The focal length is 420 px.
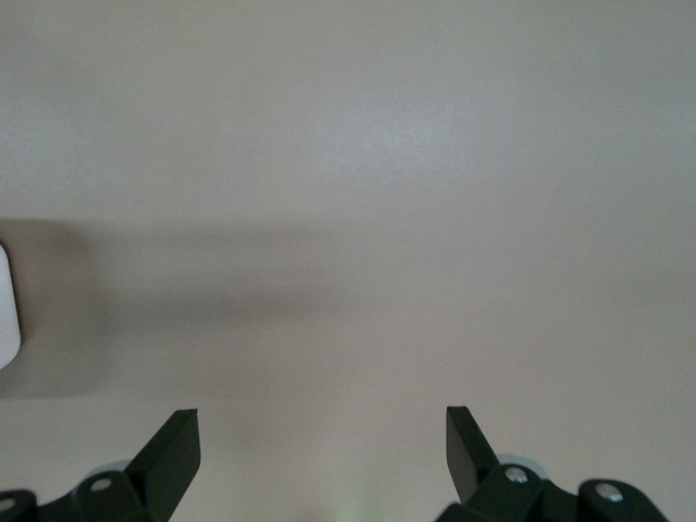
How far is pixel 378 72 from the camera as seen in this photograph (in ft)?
1.771

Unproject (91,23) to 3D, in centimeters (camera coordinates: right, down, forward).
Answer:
(-31.7, -29.4, 51.1)

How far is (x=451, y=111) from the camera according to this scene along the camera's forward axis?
1.819 feet

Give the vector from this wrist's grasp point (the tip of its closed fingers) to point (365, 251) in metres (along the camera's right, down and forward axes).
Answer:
(0.032, -0.075, 0.424)

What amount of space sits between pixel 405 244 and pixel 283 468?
15.58 inches

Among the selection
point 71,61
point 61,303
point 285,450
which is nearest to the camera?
point 71,61

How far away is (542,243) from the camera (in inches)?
23.55

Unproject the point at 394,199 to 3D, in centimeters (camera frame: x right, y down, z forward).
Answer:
(5.9, -8.6, 57.5)

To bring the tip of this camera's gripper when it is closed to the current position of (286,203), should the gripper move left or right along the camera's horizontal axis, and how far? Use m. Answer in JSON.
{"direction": "left", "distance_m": 0.076}

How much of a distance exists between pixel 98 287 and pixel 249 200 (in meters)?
0.244

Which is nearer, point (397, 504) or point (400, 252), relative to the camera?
point (400, 252)

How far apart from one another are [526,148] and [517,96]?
0.229 feet

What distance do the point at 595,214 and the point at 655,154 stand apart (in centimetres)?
11.3

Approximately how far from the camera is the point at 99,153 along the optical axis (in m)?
0.543

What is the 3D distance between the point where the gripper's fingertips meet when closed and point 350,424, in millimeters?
515

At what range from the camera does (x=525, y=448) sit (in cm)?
66.7

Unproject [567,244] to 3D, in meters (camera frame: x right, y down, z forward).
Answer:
(0.311, -0.027, 0.600)

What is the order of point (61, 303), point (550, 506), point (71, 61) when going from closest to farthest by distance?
point (550, 506)
point (71, 61)
point (61, 303)

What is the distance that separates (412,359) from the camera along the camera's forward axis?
2.051ft

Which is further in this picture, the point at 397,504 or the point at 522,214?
the point at 397,504

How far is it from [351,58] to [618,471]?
76.2cm

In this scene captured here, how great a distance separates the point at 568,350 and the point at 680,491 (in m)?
0.336

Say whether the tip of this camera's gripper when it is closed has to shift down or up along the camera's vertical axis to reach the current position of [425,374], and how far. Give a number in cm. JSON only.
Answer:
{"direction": "down", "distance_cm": 10.8}

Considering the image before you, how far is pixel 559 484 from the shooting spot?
26.96 inches

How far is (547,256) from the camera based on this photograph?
0.603m

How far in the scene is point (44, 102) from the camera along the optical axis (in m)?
0.527

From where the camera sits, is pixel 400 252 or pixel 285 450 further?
pixel 285 450
